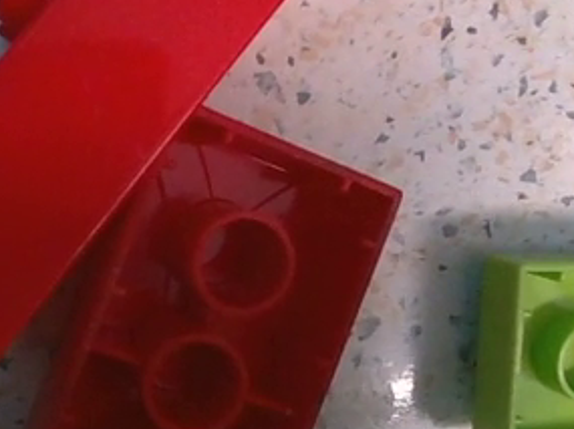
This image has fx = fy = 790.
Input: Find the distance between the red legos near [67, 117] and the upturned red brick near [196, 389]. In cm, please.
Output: About 4.0 cm, straight-line.
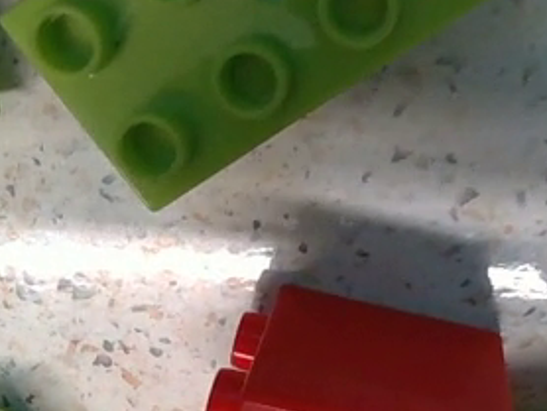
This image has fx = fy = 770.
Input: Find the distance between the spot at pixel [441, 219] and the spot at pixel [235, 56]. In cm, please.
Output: About 4.5 cm, straight-line.
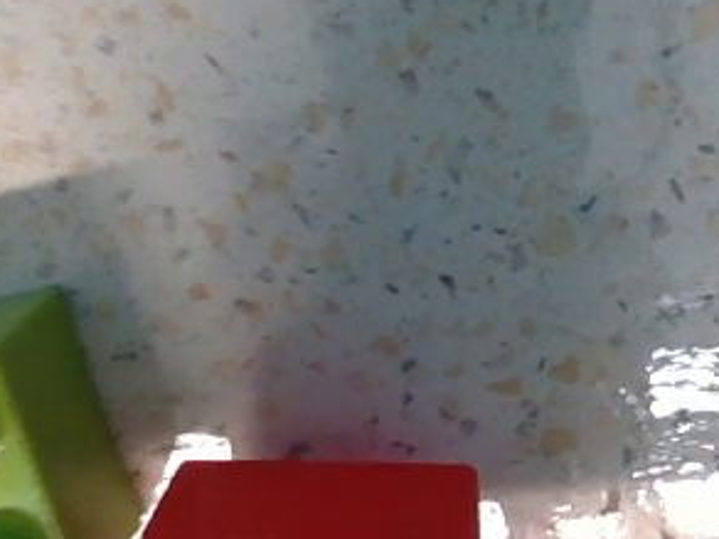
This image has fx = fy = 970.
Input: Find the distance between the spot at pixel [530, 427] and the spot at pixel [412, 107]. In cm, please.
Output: About 3.8 cm, straight-line.
